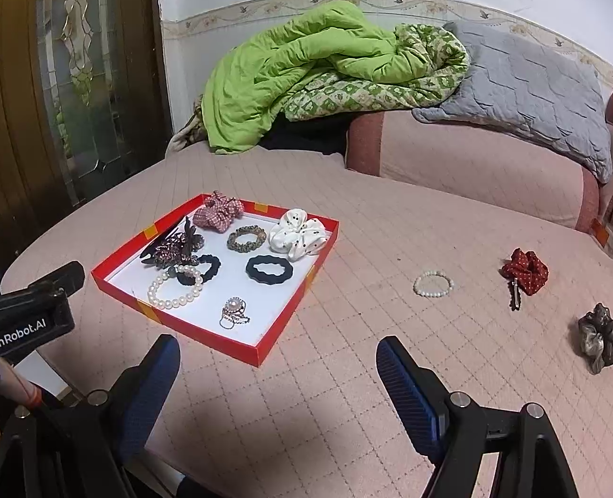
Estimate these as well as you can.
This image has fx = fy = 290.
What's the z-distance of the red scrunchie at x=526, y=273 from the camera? 36.6 centimetres.
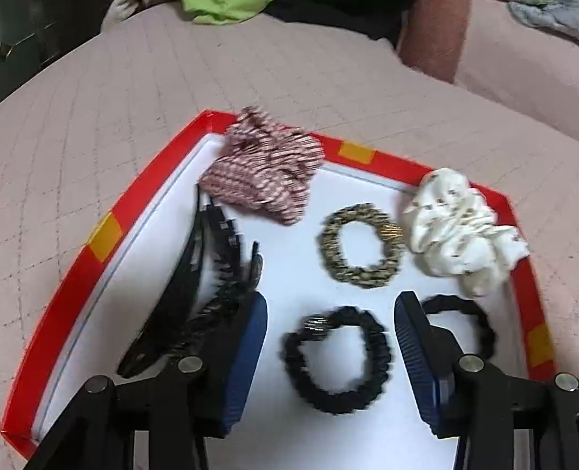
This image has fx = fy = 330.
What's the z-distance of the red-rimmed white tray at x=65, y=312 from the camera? 14.2 centimetres.
